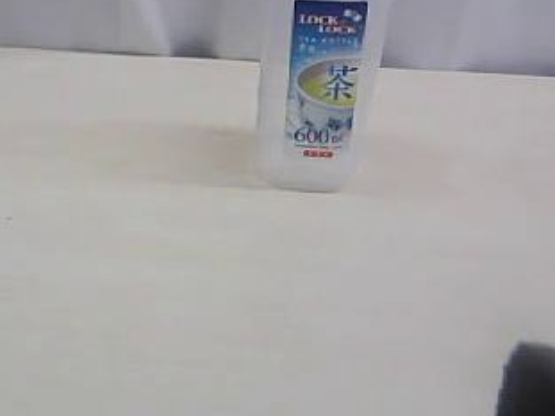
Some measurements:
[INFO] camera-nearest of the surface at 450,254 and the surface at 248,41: The surface at 450,254
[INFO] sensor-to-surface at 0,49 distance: 66.5 cm
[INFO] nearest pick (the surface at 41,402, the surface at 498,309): The surface at 41,402
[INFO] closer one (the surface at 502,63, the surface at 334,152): The surface at 334,152
